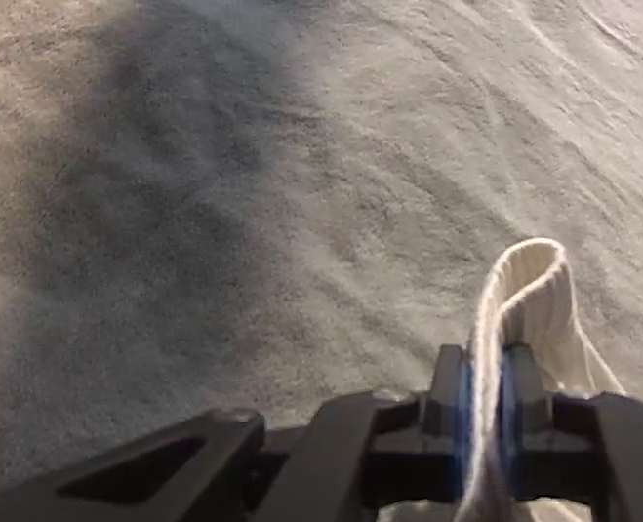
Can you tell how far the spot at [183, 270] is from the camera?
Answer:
6.8 in
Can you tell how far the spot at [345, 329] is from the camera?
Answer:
7.3 in
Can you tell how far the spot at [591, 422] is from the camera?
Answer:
3.7 in
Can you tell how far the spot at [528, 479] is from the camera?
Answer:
3.9 in
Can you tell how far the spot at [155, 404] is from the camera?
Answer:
6.1 in
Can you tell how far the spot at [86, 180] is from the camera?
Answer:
6.8 in
